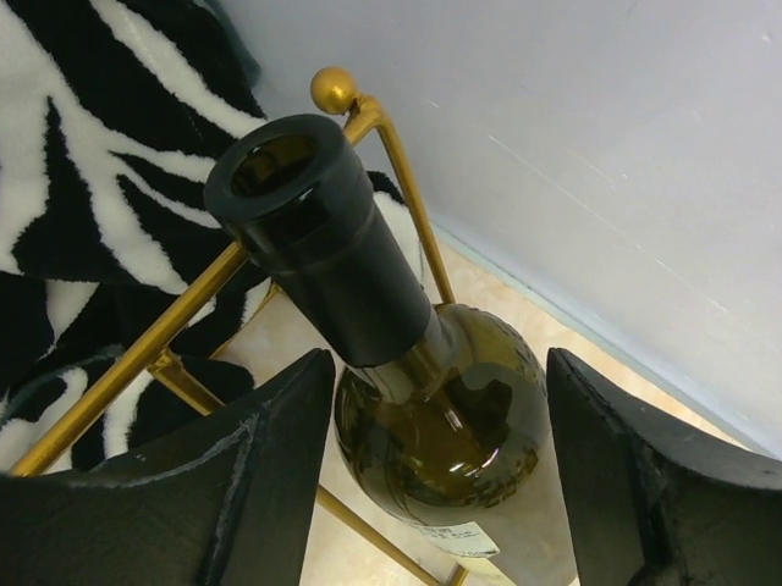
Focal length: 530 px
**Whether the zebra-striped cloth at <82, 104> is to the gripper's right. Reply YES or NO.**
NO

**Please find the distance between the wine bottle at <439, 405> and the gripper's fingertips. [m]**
0.013 m

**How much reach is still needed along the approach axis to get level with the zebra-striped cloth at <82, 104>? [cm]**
13.9 cm

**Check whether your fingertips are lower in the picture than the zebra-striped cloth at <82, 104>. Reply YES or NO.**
YES

